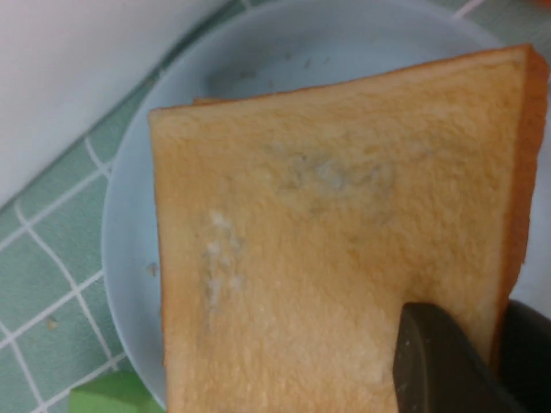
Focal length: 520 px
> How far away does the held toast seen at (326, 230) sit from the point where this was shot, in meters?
0.138
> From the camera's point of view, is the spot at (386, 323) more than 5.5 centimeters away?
yes
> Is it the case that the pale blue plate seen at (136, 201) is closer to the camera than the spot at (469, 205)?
no
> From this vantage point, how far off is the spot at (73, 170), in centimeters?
27.0
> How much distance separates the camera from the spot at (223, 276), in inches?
5.8
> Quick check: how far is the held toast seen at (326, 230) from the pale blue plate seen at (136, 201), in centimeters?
12.8
